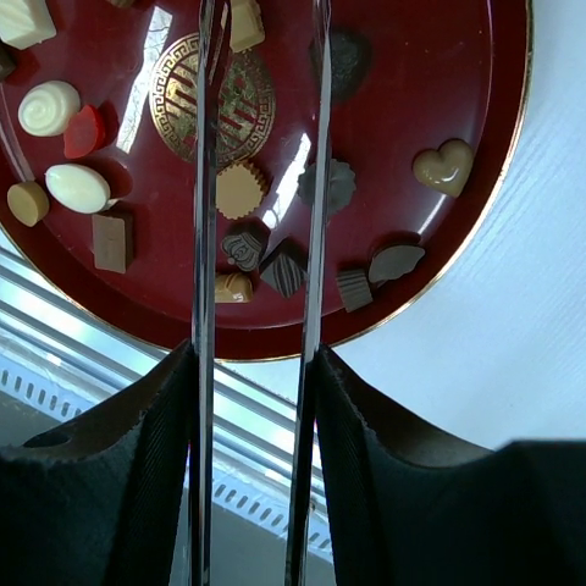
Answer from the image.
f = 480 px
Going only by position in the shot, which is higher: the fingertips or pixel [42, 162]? Pixel [42, 162].
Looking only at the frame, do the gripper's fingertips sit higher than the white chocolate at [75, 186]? No.
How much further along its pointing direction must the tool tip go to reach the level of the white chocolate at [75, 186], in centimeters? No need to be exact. 14 centimeters.
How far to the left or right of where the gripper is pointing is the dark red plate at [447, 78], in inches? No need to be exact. Right: 4 inches.
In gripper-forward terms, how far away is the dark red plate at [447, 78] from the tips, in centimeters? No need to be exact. 14 centimeters.
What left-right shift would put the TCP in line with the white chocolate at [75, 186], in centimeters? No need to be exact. Left: 11 centimeters.
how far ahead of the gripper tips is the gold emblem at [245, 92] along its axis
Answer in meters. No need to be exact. 0.16 meters.
